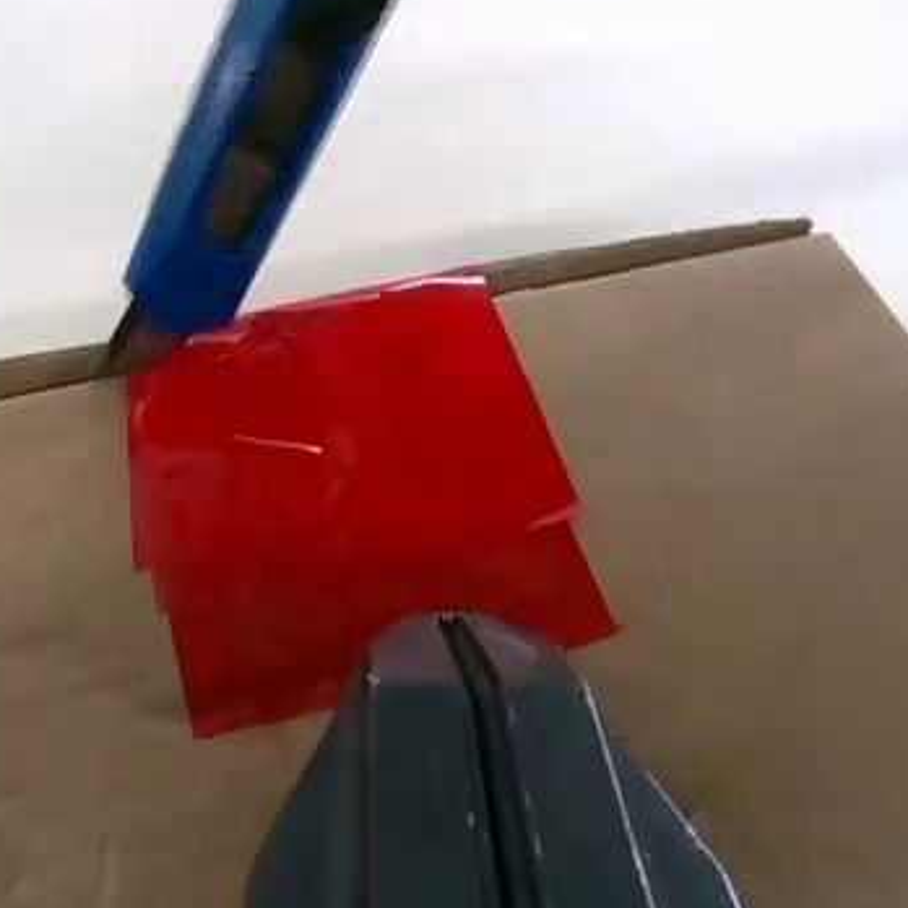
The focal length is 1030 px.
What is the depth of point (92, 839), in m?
0.095
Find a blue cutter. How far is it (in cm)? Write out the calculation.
Location: (256, 120)
Endpoints: (189, 105), (310, 166)
Apparent size = √((310 − 189)² + (166 − 105)²) = 136 px
Actual size ≈ 1.4 cm
Depth = focal length × actual size / apparent size = 1030 × 1.4 / 136 = 10.6 cm
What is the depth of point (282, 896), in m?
0.063
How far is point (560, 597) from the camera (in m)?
0.111
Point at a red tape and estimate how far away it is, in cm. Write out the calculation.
Location: (342, 493)
Endpoints: (134, 550), (553, 445)
Apparent size = √((553 − 134)² + (550 − 445)²) = 432 px
Actual size ≈ 5.0 cm
Depth = focal length × actual size / apparent size = 1030 × 5.0 / 432 = 11.9 cm
